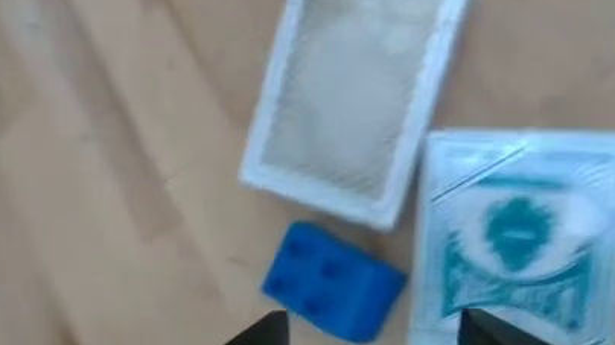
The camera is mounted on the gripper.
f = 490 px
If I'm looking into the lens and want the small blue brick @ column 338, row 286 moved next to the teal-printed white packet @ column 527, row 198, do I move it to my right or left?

Left

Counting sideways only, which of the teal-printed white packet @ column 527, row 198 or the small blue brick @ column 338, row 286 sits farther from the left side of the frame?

The teal-printed white packet

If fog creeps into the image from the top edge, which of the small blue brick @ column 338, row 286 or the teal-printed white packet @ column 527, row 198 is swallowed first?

The teal-printed white packet

